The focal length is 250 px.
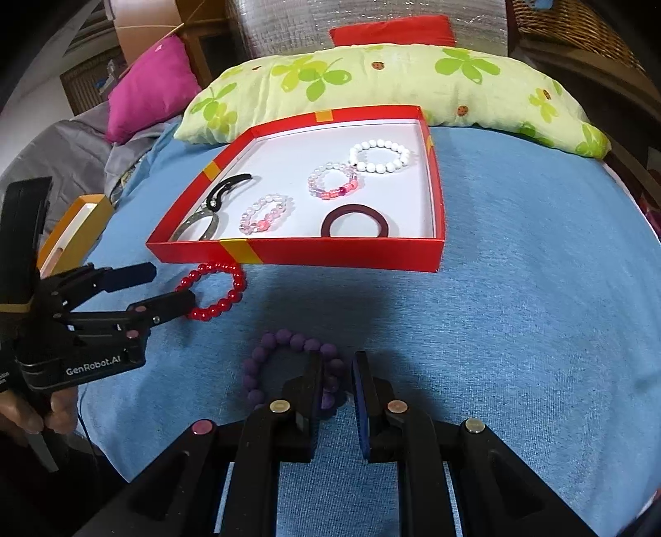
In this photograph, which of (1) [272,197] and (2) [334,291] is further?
(1) [272,197]

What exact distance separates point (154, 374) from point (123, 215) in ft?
1.324

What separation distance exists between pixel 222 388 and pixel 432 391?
4.75 inches

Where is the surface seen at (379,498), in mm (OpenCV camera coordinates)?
(21, 101, 92)

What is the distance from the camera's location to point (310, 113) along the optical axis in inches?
11.98

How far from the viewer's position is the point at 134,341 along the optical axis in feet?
0.323

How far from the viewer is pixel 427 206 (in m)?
0.184

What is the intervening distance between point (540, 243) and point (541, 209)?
55mm

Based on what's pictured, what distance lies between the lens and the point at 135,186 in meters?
0.439

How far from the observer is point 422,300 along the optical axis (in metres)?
0.145

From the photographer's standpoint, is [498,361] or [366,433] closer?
[366,433]

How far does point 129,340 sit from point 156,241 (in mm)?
162

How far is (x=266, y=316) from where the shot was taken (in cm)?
15.9

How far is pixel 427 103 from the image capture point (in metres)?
0.263

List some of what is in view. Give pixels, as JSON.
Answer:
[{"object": "yellow box", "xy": [76, 231]}, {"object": "purple bead bracelet", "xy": [289, 368]}]

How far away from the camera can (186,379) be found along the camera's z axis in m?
0.145

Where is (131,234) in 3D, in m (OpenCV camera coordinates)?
(-0.310, -0.087, 0.288)

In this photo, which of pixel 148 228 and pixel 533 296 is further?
pixel 148 228
